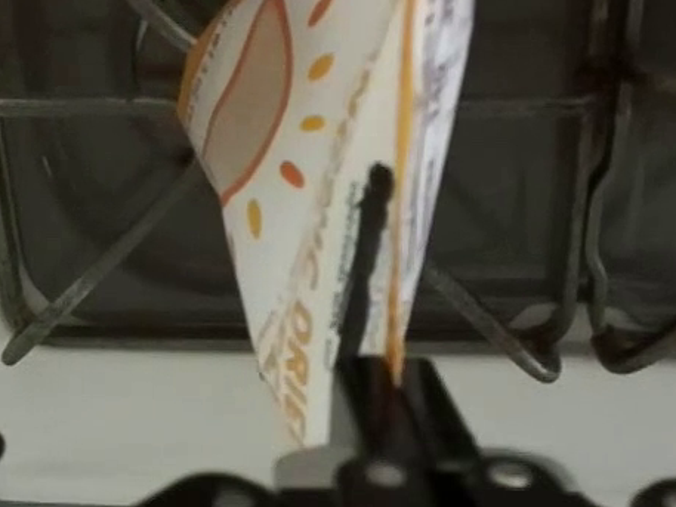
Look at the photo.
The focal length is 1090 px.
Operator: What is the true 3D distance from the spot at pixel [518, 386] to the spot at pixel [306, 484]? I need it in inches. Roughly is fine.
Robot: approx. 11 in
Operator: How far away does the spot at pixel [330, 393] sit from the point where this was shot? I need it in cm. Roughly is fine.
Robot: approx. 16 cm
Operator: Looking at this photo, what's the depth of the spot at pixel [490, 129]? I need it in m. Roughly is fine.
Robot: approx. 0.38 m
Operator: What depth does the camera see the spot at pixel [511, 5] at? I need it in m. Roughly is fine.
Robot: approx. 0.36 m
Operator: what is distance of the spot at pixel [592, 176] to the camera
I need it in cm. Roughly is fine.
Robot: approx. 39 cm
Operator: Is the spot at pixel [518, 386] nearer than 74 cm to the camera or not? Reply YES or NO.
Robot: YES
